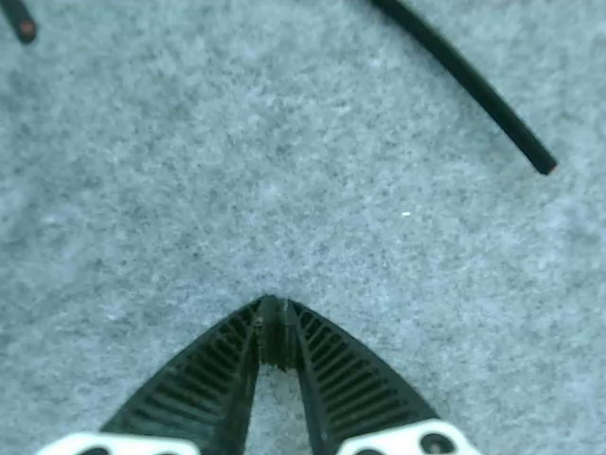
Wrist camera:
Find out if the surface at (x=294, y=86) is farther than 70 millimetres from the camera
(Y/N) Answer: Y
What depth does the camera see the surface at (x=162, y=238) at (mm)? Just the number. Answer: 114
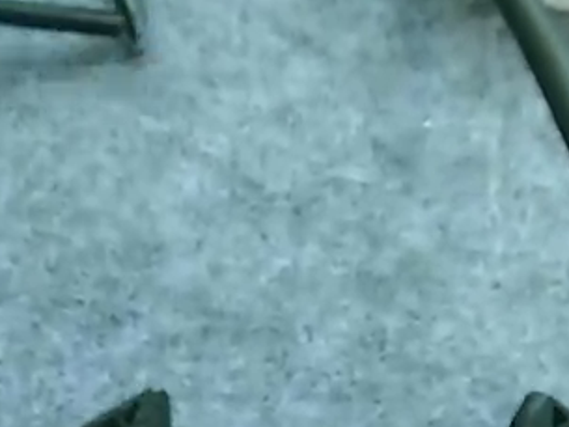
Find out if the surface at (x=441, y=92) is farther than 210 millimetres from the camera
(Y/N) Answer: N
What depth does the camera see the surface at (x=413, y=312) at (mm)? Just the number. Answer: 125
